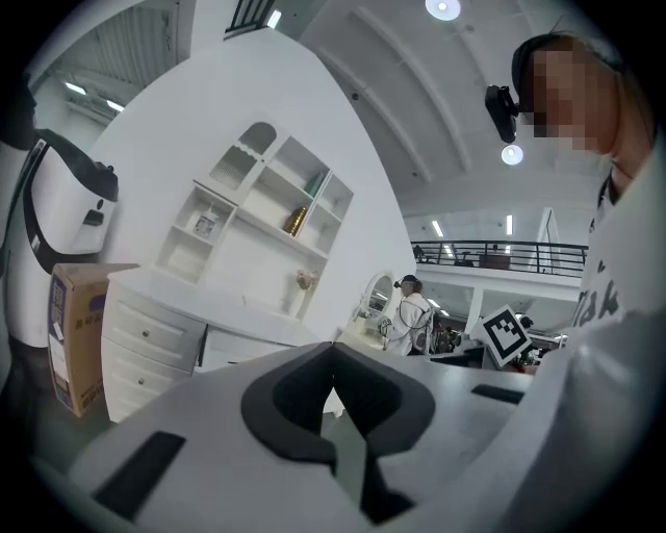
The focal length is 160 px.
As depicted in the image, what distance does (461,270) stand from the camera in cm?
349.3

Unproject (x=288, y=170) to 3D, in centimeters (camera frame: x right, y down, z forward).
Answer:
(-35.9, -79.6, 115.6)

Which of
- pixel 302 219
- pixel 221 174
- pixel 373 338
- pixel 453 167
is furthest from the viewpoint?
pixel 453 167

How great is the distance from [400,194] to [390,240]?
5.040 m

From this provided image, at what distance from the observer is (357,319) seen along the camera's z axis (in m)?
1.653

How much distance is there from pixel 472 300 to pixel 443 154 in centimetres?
468.2

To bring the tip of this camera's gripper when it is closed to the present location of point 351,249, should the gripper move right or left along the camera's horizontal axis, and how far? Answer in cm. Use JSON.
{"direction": "right", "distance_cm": 18.8}

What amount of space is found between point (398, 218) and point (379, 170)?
720 mm

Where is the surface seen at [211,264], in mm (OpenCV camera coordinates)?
(-796, -10, 892)

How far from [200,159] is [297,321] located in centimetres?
131.3

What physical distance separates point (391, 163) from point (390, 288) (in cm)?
495.0

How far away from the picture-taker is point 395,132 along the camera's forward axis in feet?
12.882

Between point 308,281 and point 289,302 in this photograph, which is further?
point 289,302

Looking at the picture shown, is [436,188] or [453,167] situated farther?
[436,188]

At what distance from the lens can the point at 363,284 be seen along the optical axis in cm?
178.9

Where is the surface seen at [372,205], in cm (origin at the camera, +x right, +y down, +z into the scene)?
(47.0, -72.3, 176.5)

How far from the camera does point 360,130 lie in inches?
63.00

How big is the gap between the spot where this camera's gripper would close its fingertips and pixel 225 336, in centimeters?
64.6

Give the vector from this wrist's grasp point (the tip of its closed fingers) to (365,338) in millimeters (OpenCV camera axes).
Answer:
(335, 691, 1403)

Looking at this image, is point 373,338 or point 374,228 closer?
point 373,338

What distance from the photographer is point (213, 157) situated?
2.124ft

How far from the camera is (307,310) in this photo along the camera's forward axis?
1.092 meters

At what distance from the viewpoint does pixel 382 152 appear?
4.511 metres

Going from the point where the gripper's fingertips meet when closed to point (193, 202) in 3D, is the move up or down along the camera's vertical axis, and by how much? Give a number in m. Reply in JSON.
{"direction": "up", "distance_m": 0.433}

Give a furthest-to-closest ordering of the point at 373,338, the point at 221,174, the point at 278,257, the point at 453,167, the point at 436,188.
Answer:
the point at 436,188, the point at 453,167, the point at 373,338, the point at 278,257, the point at 221,174

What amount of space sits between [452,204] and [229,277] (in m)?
6.684

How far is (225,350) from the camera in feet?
1.718
